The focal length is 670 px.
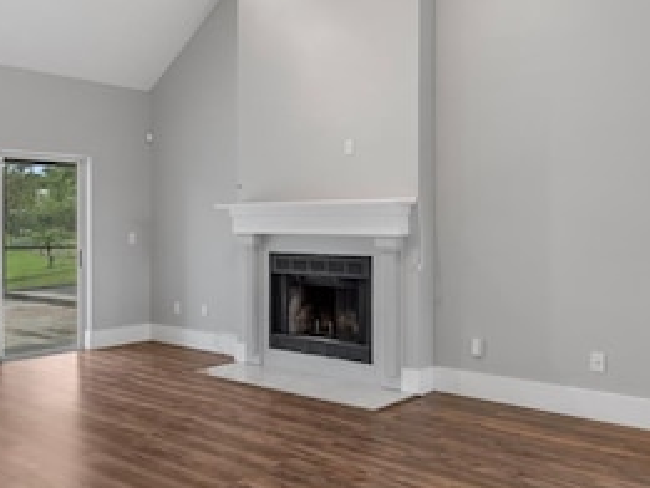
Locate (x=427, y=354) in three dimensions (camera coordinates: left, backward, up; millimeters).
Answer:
(-759, -5477, -871)

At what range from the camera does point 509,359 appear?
5.21 meters

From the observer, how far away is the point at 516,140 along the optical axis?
5111mm

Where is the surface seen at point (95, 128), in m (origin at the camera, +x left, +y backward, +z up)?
(2.55, -7.06, 1.27)

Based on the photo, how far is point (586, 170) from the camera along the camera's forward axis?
4857 mm

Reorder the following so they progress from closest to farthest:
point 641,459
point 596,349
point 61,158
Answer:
point 641,459 → point 596,349 → point 61,158

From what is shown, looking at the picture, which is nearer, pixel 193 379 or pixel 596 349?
pixel 596 349

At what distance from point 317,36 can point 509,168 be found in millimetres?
1981

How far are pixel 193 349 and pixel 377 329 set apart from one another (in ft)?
8.36

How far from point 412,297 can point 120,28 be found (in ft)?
12.9

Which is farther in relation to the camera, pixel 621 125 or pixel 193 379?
pixel 193 379

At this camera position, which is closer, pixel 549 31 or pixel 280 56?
pixel 549 31

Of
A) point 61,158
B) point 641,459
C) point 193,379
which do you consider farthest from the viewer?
point 61,158

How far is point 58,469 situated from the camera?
11.8ft

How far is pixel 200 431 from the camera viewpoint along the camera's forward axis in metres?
4.34

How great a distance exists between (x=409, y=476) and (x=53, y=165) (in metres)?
5.09

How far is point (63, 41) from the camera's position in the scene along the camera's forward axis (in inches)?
248

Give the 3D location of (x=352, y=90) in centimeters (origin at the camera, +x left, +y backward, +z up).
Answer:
(-18, -560, 127)

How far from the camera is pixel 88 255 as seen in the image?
23.2 feet

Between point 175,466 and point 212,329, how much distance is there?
11.4 feet

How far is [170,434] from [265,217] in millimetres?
2275

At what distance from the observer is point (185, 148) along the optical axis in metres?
7.35

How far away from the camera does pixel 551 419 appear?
15.9ft
